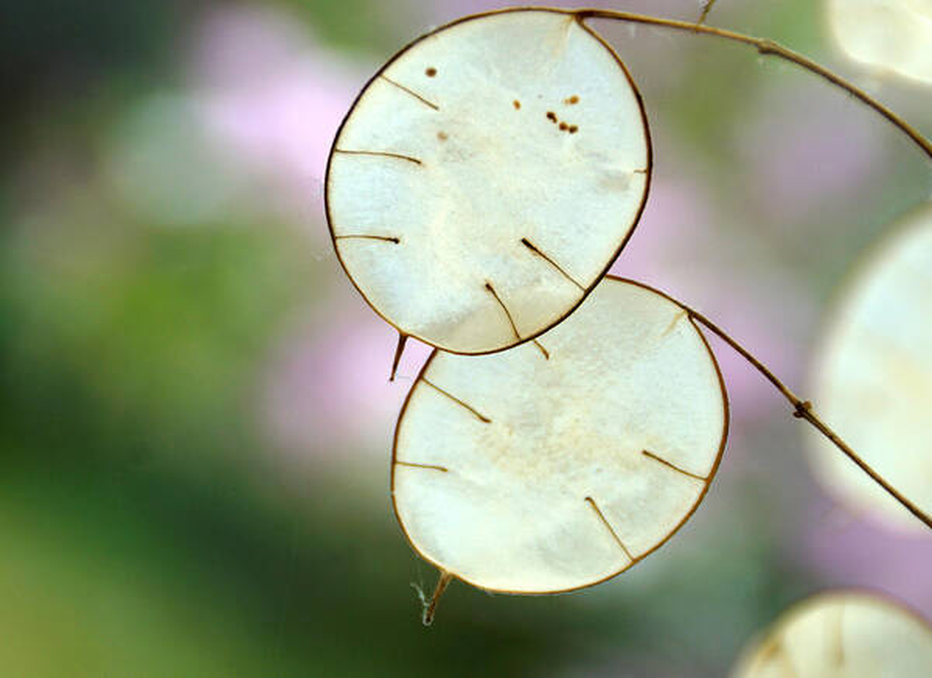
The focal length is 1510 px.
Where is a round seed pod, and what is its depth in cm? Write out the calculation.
Position in the image: (488, 178)
Opposite edges: (392, 324), (587, 28)
Size in the image = √((587 - 392)² + (324 - 28)²) = 354 px
True size ≈ 3.9 cm
Distance = focal length × true size / size in the image = 1510 × 3.9 / 354 = 16.6 cm
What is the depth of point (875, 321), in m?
0.21
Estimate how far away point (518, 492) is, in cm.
17.6
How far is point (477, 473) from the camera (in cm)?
17.6
